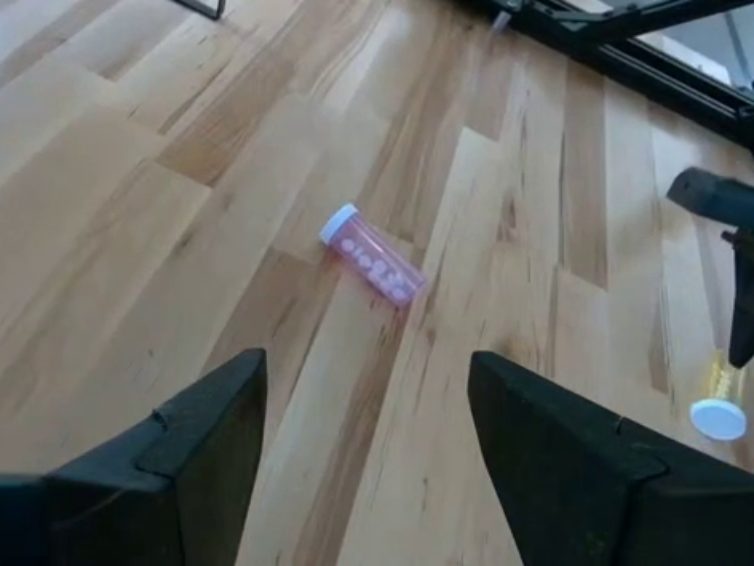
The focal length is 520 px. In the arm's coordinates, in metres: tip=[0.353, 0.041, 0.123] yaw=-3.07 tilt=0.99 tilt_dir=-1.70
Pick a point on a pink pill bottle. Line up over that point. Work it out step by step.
Pink pill bottle: at (350, 235)
Going straight down, the gripper lands at: (259, 512)
Error right in the image ≈ 0.036 m
Error up in the image ≈ 0.145 m
Image right, in the arm's axes = (cos(yaw), sin(yaw)) = (cos(-3.07), sin(-3.07)) = (-0.997, -0.072)
Image up, in the arm's axes = (-sin(yaw), cos(yaw)) = (0.072, -0.997)
Move = error right × image right + error up × image up = 0.036 × (-0.997, -0.072) + 0.145 × (0.072, -0.997) = (-0.025, -0.147) m
Target = tip + move = (0.353, 0.041) + (-0.025, -0.147) = (0.328, -0.106) m
Distance to move = √((-0.025)² + (-0.147)²) = 0.149 m
Already lined up (within 0.02 m)? 0.149 ≥ 0.02, so no
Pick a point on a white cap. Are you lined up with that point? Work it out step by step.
White cap: at (716, 416)
Going straight down, the gripper lands at: (259, 512)
Error right in the image ≈ 0.266 m
Error up in the image ≈ 0.066 m
Image right, in the arm's axes = (cos(yaw), sin(yaw)) = (cos(-3.07), sin(-3.07)) = (-0.997, -0.072)
Image up, in the arm's axes = (-sin(yaw), cos(yaw)) = (0.072, -0.997)
Move = error right × image right + error up × image up = 0.266 × (-0.997, -0.072) + 0.066 × (0.072, -0.997) = (-0.260, -0.085) m
Target = tip + move = (0.353, 0.041) + (-0.260, -0.085) = (0.093, -0.044) m
Distance to move = √((-0.260)² + (-0.085)²) = 0.274 m
Lined up (within 0.02 m)? 0.274 ≥ 0.02, so no
